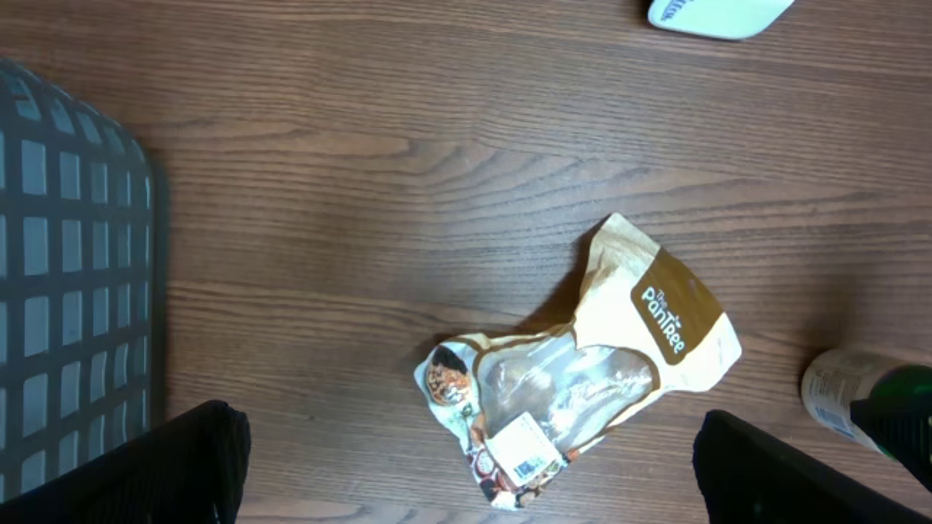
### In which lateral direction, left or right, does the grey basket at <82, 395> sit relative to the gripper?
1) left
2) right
1) left

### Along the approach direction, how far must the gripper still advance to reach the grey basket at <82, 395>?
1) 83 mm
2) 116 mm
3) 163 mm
2) 116 mm

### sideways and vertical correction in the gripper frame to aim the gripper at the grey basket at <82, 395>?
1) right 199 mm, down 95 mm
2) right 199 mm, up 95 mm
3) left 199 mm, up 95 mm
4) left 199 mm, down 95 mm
4) left 199 mm, down 95 mm

